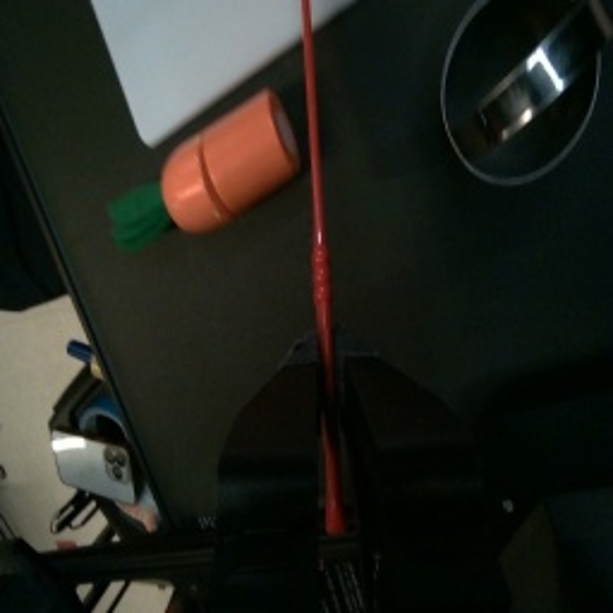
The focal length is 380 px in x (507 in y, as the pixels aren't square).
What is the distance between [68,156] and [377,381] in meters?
0.31

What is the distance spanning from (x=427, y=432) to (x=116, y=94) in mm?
290

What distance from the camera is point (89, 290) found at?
0.33 metres

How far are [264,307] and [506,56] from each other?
0.20m

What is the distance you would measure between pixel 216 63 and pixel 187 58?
0.82 inches

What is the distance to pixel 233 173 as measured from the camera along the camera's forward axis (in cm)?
22.3

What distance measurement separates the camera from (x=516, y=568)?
0.20 m

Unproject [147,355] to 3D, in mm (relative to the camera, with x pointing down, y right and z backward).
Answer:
(32, -145, -334)

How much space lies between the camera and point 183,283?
30.2 cm

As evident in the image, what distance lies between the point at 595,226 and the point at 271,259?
20.4 centimetres

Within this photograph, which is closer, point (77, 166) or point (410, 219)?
point (410, 219)

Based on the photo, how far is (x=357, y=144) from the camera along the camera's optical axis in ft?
0.79

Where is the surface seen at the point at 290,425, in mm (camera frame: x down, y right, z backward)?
(20, -4, -83)

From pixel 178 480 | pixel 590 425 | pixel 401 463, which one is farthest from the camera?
pixel 178 480

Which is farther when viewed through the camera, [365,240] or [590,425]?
[365,240]

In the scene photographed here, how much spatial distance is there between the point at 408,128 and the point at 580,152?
97 mm

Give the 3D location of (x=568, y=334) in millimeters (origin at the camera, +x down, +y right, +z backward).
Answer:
(13, 166, -237)

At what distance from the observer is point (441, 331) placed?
259 mm

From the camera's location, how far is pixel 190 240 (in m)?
0.29

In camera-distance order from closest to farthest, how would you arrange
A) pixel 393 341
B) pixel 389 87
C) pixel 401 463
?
pixel 401 463 → pixel 389 87 → pixel 393 341

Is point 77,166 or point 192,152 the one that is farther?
point 77,166

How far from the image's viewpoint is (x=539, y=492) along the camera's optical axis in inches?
8.24

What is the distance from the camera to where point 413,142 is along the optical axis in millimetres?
232
